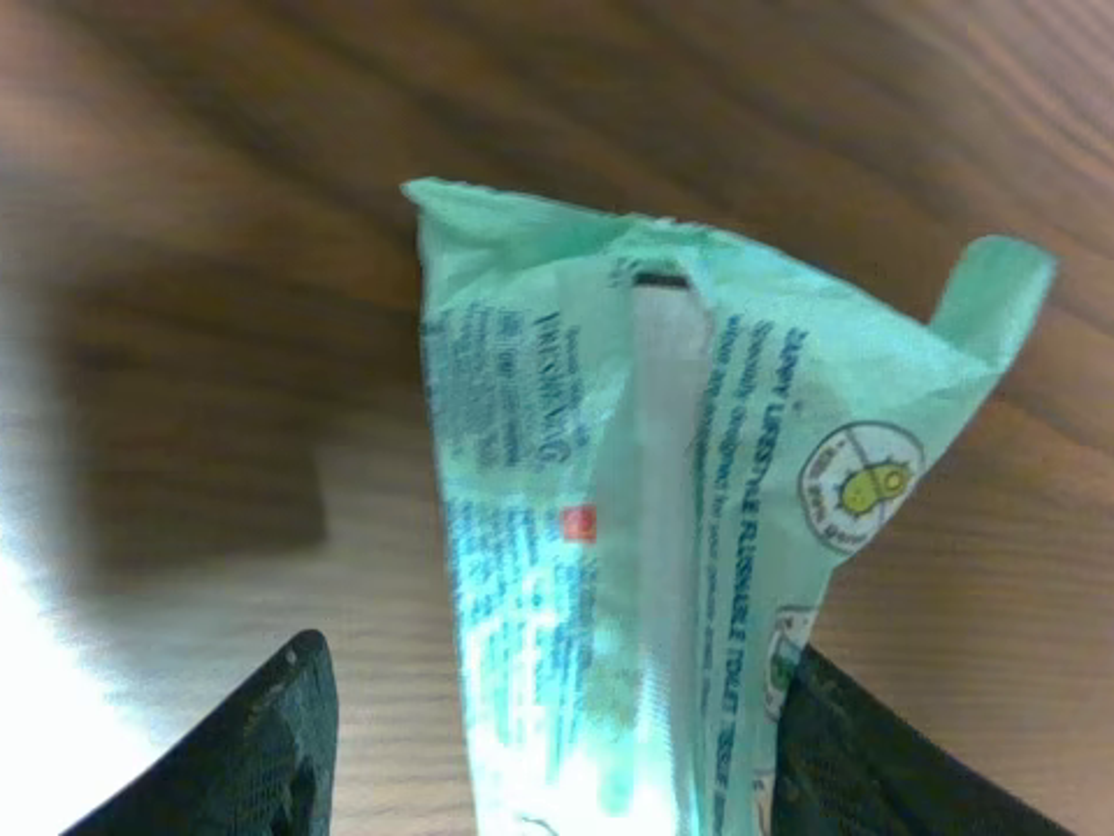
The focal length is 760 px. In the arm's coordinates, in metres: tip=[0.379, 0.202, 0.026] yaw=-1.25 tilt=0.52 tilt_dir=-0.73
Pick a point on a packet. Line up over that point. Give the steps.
Packet: at (699, 409)
Going straight down, the gripper lands at: (504, 680)
Error right in the image ≈ 0.020 m
Error up in the image ≈ 0.037 m
Image right, in the arm's axes = (cos(yaw), sin(yaw)) = (cos(-1.25), sin(-1.25)) = (0.315, -0.949)
Image up, in the arm's axes = (-sin(yaw), cos(yaw)) = (0.949, 0.315)
Move = error right × image right + error up × image up = 0.020 × (0.315, -0.949) + 0.037 × (0.949, 0.315) = (0.041, -0.007) m
Target = tip + move = (0.379, 0.202) + (0.041, -0.007) = (0.420, 0.195) m
Length of the move = √(0.041² + (-0.007)²) = 0.042 m
Lined up before the move (within 0.02 m)? 0.042 ≥ 0.02, so no
